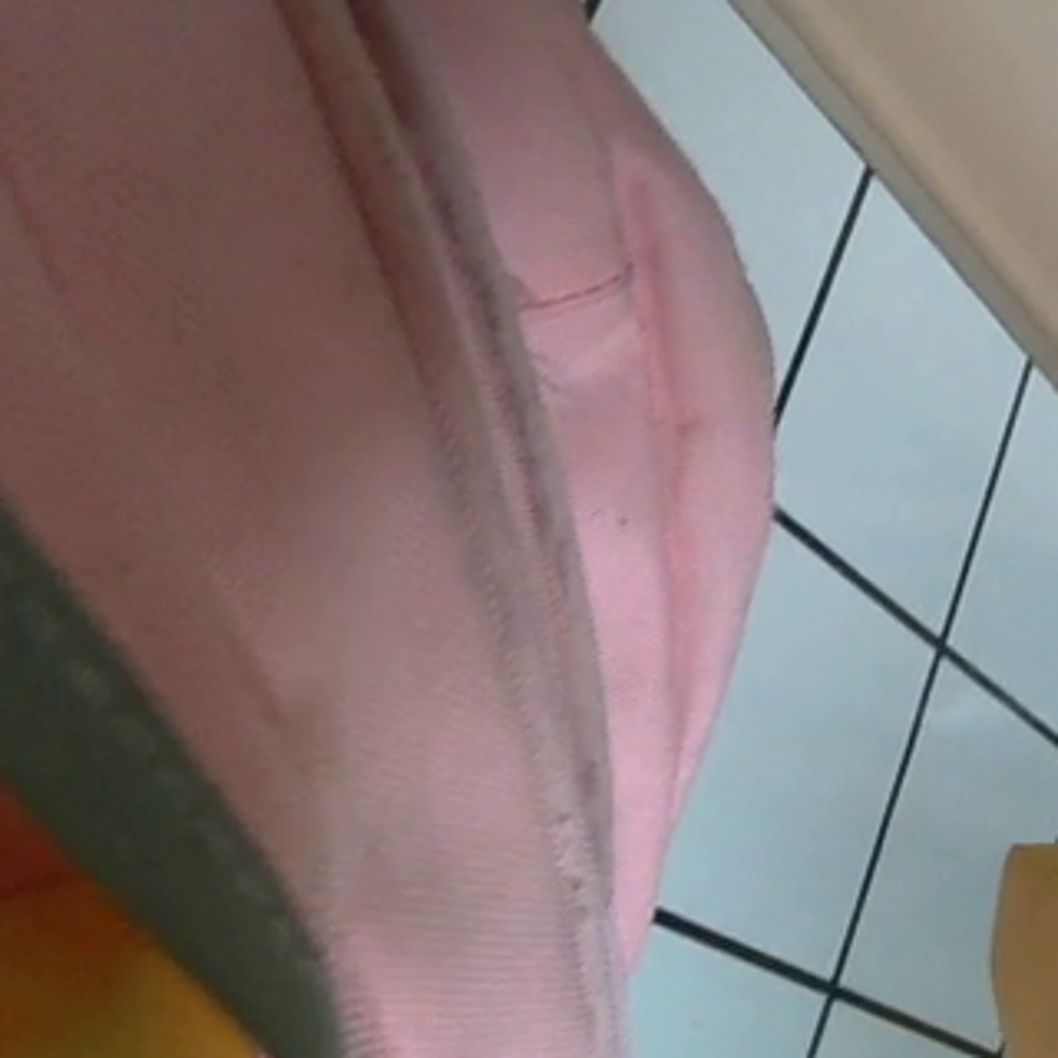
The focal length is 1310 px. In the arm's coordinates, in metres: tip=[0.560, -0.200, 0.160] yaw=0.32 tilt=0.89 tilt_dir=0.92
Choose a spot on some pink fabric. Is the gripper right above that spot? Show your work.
Pink fabric: pixel (348, 322)
Where the gripper would land: (514, 862)
Gap right in the picture ≈ -0.011 m
Gap up in the picture ≈ 0.042 m
Picture right, in the arm's axes = (cos(yaw), sin(yaw)) = (cos(0.32), sin(0.32)) = (0.949, 0.315)
Picture up, in the arm's axes = (-sin(yaw), cos(yaw)) = (-0.315, 0.949)
Move = gap right × picture right + gap up × picture up = -0.011 × (0.949, 0.315) + 0.042 × (-0.315, 0.949) = (-0.024, 0.036) m
Goal = tip + move = (0.560, -0.200) + (-0.024, 0.036) = (0.536, -0.164) m
Distance to move = √((-0.024)² + 0.036²) = 0.043 m
Lined up (within 0.02 m)? 0.043 ≥ 0.02, so no
